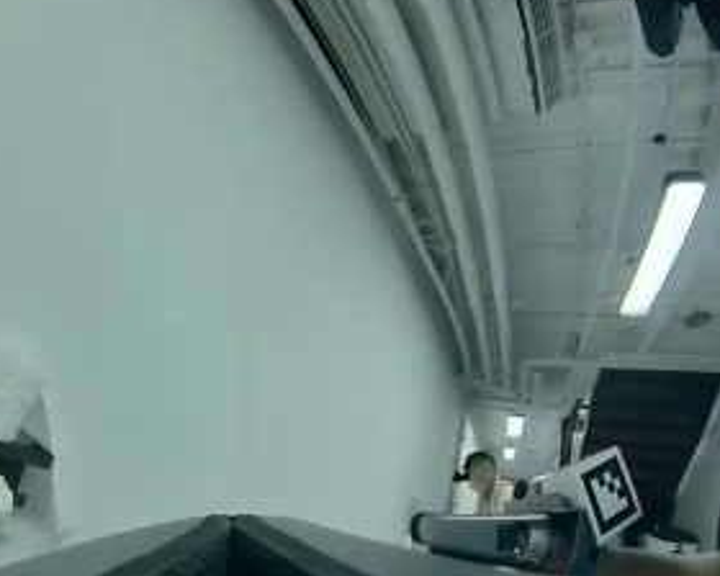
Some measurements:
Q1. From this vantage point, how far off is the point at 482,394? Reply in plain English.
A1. Depth: 4.69 m.

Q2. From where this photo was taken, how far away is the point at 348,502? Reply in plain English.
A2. It's 1.55 m away.

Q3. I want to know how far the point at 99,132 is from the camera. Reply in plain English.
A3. Roughly 0.59 m.

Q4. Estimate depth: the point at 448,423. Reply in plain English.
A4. 3.75 m or so.

